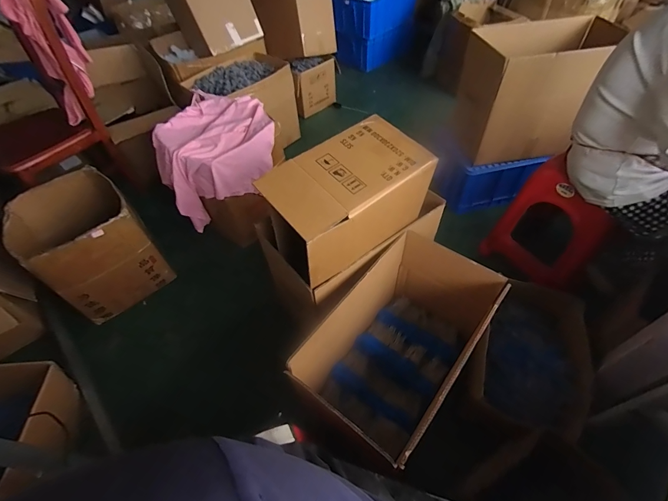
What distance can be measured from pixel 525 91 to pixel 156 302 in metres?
1.83

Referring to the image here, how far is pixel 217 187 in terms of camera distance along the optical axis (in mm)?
1351

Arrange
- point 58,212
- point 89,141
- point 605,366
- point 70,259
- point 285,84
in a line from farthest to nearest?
point 285,84 > point 89,141 > point 58,212 > point 70,259 > point 605,366

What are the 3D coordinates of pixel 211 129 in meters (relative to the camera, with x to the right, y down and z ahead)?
(-0.549, -0.541, 1.481)

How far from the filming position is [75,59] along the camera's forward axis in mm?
1508

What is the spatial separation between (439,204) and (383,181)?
0.35 metres

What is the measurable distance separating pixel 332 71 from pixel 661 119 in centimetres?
217.9

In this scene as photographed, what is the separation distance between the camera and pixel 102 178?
1379mm

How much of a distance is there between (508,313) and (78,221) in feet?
5.66

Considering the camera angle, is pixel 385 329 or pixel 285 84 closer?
pixel 385 329

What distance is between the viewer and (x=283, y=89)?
2.03 metres

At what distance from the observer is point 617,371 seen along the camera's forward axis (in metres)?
0.88

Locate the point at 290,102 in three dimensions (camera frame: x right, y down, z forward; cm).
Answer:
(-27.7, -94.5, 212.2)

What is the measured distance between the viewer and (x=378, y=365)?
1100 millimetres

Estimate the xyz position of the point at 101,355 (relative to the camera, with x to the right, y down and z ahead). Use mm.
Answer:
(-1004, 451, 1429)

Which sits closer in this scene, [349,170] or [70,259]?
[349,170]

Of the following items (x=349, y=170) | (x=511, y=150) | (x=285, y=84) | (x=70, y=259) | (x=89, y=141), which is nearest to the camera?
(x=349, y=170)

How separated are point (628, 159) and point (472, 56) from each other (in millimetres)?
816

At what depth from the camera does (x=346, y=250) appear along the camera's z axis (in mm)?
870

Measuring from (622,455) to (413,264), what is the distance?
2.174 feet

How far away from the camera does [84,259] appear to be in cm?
120.1

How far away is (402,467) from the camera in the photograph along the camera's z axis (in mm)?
641

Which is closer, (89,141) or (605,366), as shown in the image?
(605,366)
